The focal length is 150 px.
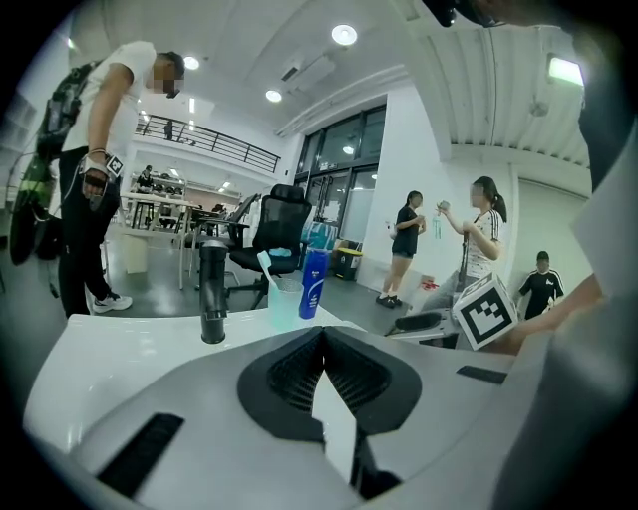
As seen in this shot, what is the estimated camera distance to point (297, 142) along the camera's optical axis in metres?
4.646

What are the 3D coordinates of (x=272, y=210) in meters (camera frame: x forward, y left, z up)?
(1.420, 0.470, 0.433)

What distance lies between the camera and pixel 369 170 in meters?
3.195

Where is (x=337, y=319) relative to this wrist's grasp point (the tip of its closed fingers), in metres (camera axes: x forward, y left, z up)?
(0.285, -0.040, -0.127)

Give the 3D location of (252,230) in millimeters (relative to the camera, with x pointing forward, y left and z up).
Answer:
(4652, 2209, 776)

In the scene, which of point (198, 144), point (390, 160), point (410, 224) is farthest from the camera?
point (198, 144)

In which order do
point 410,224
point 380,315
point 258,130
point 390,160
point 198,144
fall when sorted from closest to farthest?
1. point 380,315
2. point 410,224
3. point 390,160
4. point 198,144
5. point 258,130

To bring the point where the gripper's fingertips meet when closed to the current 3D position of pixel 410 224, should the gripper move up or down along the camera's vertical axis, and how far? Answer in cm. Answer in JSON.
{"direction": "up", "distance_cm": 43.4}

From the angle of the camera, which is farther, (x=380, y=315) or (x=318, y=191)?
(x=318, y=191)

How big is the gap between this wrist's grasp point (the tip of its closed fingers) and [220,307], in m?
0.125

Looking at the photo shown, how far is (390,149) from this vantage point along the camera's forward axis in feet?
8.023

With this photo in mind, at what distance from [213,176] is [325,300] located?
5.597m

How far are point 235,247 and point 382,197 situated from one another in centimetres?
252.1

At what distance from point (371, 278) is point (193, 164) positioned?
5.827 meters

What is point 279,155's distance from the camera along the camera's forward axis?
17.218 feet

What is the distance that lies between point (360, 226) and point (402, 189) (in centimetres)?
121.8

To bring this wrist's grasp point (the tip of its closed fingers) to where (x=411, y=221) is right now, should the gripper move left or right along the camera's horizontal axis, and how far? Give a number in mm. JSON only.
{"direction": "right", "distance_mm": 1160}

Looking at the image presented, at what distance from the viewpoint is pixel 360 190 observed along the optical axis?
3340mm

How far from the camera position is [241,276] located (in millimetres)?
1687

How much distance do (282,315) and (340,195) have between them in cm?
381.8

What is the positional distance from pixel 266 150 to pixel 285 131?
3.412 feet

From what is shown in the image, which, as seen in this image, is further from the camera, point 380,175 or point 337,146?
point 337,146

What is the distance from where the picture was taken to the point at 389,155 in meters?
2.470

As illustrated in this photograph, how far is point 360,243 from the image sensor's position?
308.7cm

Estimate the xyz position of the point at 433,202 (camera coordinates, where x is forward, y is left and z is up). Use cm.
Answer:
(195.8, -176.4, 80.7)

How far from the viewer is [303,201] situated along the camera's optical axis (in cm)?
145.0
